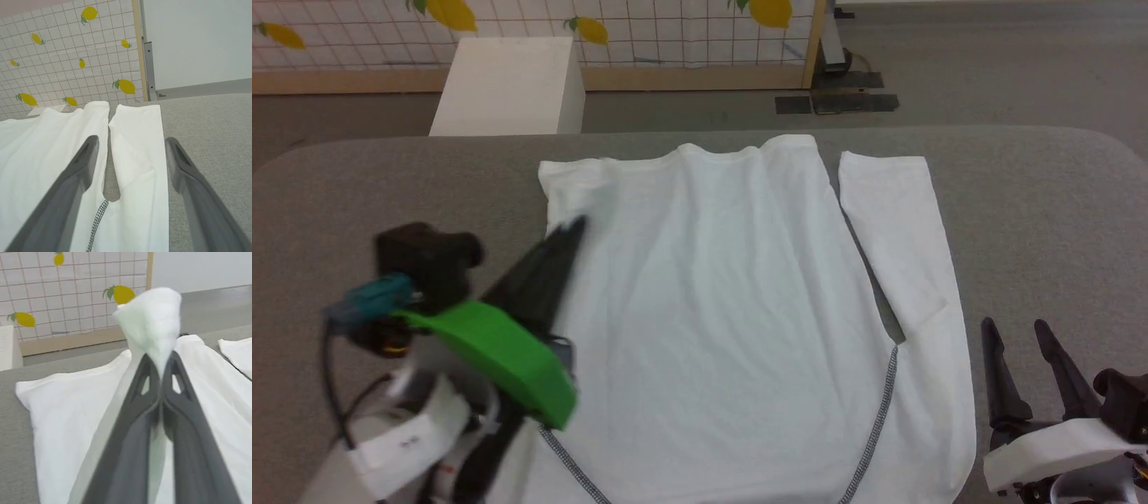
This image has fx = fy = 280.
- closer one? the surface at (x=40, y=496) / the surface at (x=92, y=403)
1) the surface at (x=92, y=403)
2) the surface at (x=40, y=496)
- 2)
- closer one? the surface at (x=250, y=388) / the surface at (x=171, y=273)
1) the surface at (x=171, y=273)
2) the surface at (x=250, y=388)
- 2)
- Estimate how far from the lens the surface at (x=100, y=288) is.
1) 927 mm
2) 1529 mm
- 1)
